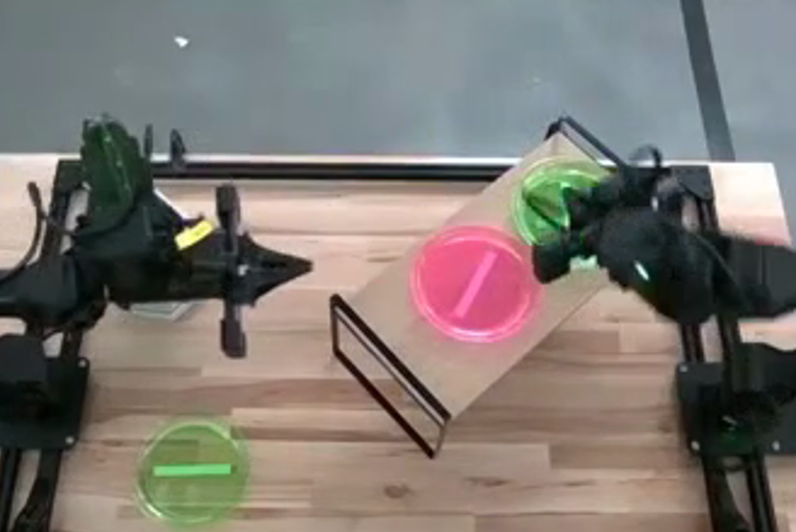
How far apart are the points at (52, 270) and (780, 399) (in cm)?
82.0
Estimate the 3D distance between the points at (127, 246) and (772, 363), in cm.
72.4
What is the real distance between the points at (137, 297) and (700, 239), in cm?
56.3
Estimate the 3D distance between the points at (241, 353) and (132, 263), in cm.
13.9
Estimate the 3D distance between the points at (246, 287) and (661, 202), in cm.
44.6
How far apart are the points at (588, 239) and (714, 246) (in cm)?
12.9
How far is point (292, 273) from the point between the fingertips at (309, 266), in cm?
2.2
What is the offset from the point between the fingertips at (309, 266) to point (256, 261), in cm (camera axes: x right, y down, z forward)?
-5.5, -0.5, -1.5
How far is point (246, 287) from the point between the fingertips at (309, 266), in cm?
7.6
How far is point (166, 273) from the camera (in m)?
0.799
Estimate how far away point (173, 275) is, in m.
0.798
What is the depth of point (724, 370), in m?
0.935
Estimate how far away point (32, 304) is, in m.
0.767
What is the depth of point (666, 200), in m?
0.820
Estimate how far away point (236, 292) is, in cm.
80.4
